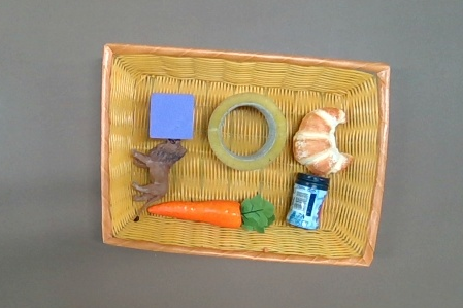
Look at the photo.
the purple cube at [171, 110] grip opening (inches): 2.3
the tape at [265, 157] width estimate (inches): 4.4
the yellow wicker tray at [301, 84] camera distance (inches): 22.7
depth reading for the purple cube at [171, 110] (inches): 21.3
the yellow wicker tray at [301, 84] est. width (inches): 15.4
